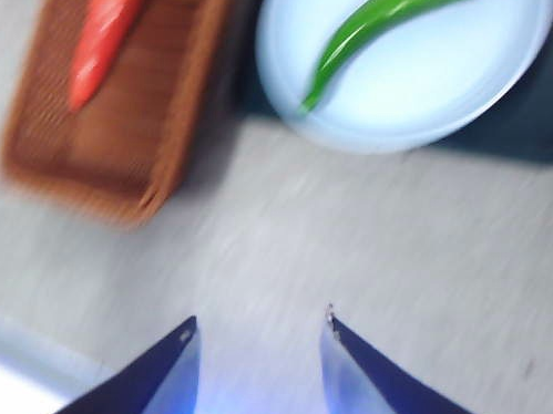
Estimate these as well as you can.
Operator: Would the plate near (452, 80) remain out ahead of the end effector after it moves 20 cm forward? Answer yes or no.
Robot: yes
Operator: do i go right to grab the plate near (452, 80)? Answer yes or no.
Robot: yes
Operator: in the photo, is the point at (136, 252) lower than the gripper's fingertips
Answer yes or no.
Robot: no
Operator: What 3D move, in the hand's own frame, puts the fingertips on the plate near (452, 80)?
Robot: right: 13.4 cm / up: 4.5 cm / forward: 26.4 cm
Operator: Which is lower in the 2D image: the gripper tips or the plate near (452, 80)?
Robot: the gripper tips
